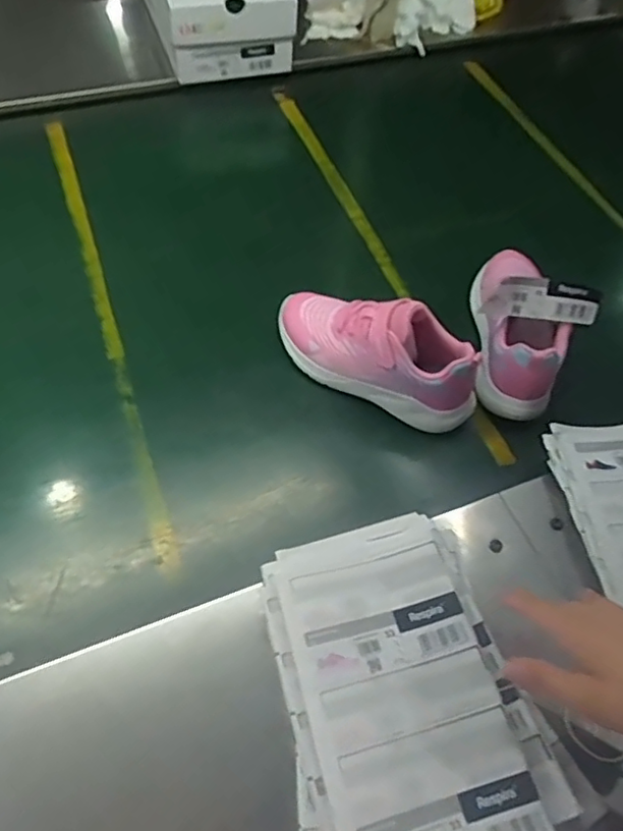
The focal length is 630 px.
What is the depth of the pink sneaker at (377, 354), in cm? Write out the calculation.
Edges: (280, 306), (476, 401)
True size across the line of sight ≈ 22.7 cm
Size in the image = sqrt((476 - 280)^2 + (401 - 306)^2) = 218 px
Distance = focal length * true size / size in the image = 630 * 22.7 / 218 = 65.6 cm
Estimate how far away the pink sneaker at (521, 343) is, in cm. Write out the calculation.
Edges: (514, 249), (527, 420)
True size across the line of sight ≈ 18.9 cm
Size in the image = sqrt((527 - 514)^2 + (420 - 249)^2) = 171 px
Distance = focal length * true size / size in the image = 630 * 18.9 / 171 = 69.6 cm
